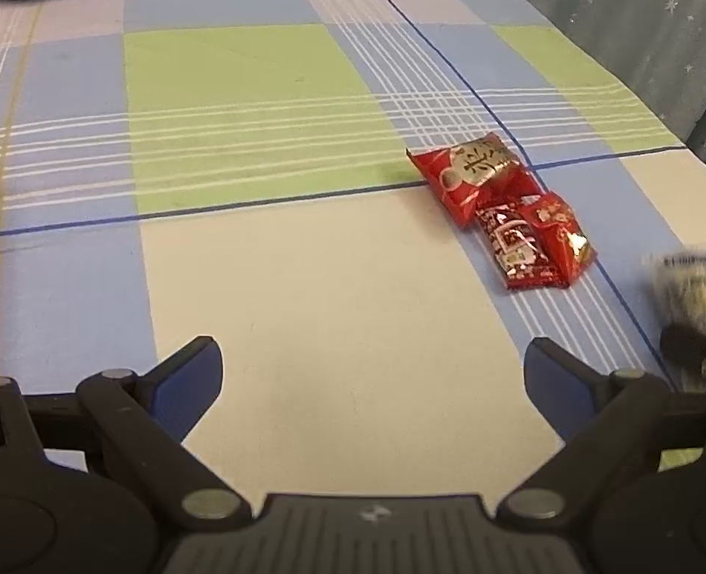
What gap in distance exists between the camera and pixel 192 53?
327mm

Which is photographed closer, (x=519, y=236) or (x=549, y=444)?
(x=549, y=444)

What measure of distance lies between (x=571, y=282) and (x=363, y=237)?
0.104 m

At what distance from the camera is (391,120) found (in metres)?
0.315

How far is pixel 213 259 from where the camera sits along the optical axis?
23.6 cm

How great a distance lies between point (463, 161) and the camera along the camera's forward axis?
0.872 feet

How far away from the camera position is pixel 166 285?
0.733 feet

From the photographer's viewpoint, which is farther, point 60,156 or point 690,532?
point 60,156

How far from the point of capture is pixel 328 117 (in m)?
0.306

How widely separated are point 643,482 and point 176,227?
221 mm

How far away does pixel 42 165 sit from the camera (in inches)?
9.74

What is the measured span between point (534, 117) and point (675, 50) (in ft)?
2.680

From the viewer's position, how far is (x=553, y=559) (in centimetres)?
5.4

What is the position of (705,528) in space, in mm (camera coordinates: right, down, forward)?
(41, 30, 52)

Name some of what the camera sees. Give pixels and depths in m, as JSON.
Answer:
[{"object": "table", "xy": [254, 304], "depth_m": 0.226}]

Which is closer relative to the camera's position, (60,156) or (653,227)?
(60,156)

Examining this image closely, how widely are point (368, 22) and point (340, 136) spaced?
14.9cm

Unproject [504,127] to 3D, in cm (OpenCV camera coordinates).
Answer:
(9.6, -9.9, 33.0)
